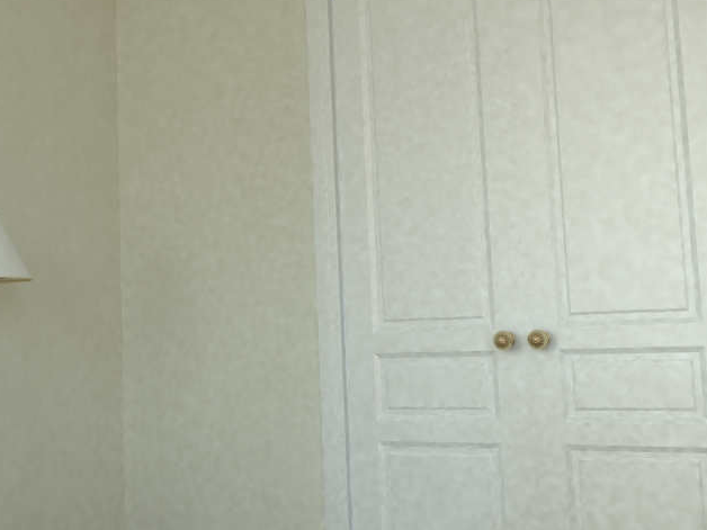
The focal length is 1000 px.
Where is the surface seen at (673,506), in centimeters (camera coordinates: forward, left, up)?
(333, -104, -79)

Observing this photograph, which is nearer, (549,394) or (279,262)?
(549,394)

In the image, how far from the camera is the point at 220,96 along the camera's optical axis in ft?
13.5

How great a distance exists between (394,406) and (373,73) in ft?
4.18

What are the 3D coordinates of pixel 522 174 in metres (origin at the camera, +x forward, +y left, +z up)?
(3.56, -0.60, 0.32)

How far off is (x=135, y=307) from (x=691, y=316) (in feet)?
7.40

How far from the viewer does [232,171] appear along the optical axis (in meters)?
4.08

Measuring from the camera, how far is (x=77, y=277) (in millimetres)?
4057

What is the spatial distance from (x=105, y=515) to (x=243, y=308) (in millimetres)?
1034

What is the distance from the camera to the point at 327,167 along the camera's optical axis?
387 cm

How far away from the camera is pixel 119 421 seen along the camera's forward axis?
426 centimetres

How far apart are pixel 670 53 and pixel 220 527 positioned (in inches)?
97.9

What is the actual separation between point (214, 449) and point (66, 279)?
2.98ft

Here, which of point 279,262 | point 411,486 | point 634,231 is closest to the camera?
point 634,231

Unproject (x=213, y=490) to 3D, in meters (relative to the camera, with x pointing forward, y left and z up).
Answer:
(4.07, 0.57, -0.91)

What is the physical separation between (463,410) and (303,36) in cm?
159

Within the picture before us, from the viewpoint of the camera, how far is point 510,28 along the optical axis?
3.59 metres

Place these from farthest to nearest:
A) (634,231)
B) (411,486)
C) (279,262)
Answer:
(279,262) → (411,486) → (634,231)

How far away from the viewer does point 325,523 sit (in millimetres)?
3831

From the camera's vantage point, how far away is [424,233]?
372 centimetres

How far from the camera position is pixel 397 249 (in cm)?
377

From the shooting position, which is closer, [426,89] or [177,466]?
[426,89]
